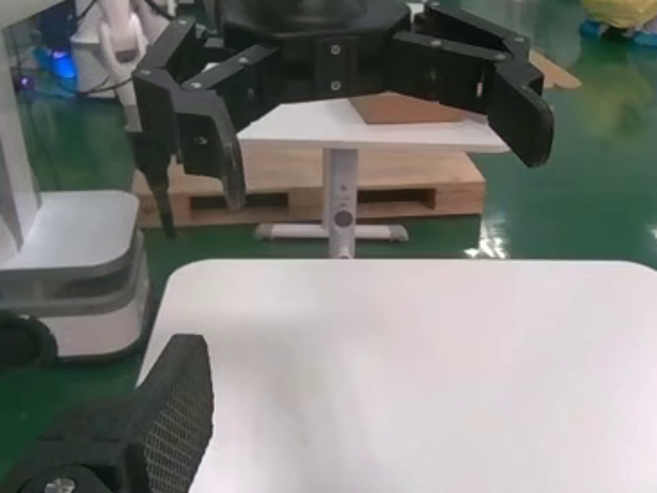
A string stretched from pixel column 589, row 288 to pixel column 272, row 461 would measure 0.414 m.
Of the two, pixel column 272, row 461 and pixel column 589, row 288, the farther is pixel column 589, row 288.
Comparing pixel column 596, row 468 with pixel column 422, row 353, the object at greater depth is pixel column 422, row 353.
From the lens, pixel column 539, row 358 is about 0.747 m away.
